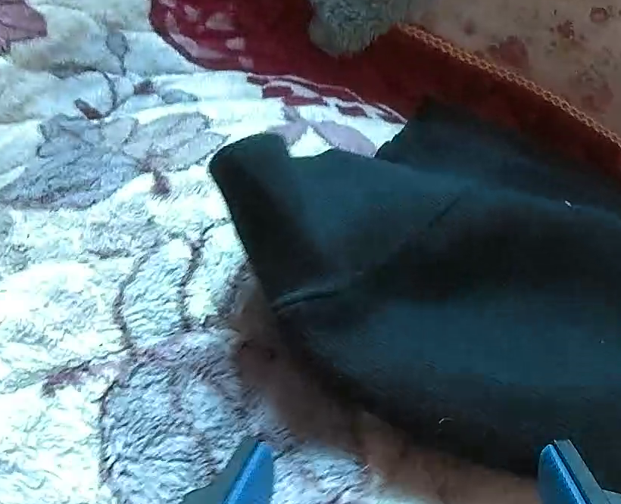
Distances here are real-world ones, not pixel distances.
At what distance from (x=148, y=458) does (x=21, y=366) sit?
2.48 inches

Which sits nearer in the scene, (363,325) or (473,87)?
(363,325)

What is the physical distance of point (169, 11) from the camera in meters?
0.355

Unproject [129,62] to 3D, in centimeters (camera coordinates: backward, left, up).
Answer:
(-32.1, 14.4, 14.9)

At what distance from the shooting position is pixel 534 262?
0.149 metres

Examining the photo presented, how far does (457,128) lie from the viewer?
0.881 ft

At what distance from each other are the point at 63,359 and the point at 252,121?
7.20 inches

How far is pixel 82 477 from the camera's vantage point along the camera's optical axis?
0.116 metres

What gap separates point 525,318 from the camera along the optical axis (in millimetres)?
140

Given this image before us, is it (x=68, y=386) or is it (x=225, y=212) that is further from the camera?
(x=225, y=212)

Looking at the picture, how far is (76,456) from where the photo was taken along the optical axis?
0.394 feet

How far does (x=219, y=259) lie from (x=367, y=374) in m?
0.085

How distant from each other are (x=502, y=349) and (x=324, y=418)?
0.057m

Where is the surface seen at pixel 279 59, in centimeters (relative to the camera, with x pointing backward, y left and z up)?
(-36.5, 3.1, 16.0)

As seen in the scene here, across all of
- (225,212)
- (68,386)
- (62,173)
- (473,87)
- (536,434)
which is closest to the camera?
(536,434)

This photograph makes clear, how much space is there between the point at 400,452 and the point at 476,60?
0.325m

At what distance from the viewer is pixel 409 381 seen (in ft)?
0.386

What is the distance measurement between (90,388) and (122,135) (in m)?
0.176

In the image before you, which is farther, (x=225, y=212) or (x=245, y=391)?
(x=225, y=212)

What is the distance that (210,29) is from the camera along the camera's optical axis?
36.6 cm

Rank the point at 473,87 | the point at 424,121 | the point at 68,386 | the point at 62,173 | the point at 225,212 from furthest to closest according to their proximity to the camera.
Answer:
the point at 473,87 > the point at 424,121 > the point at 62,173 > the point at 225,212 > the point at 68,386

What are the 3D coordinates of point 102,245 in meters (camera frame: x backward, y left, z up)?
(-0.184, 0.088, 0.006)

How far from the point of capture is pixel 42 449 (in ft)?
0.394
